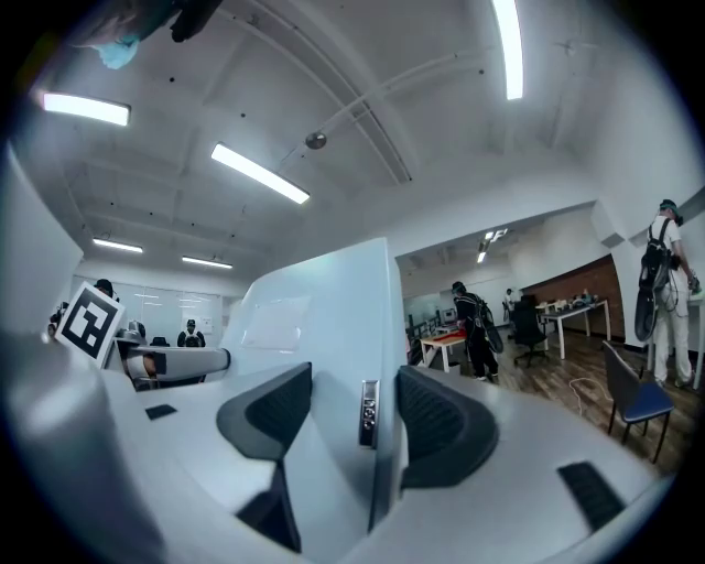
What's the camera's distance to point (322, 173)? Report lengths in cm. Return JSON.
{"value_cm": 255.5}
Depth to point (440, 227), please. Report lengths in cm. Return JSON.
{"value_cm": 223.2}
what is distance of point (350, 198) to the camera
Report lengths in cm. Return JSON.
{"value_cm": 325.1}
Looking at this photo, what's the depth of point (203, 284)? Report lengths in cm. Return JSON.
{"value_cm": 382.8}
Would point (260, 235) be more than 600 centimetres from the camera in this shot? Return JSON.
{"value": false}
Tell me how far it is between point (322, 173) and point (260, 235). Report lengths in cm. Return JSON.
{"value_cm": 262.5}
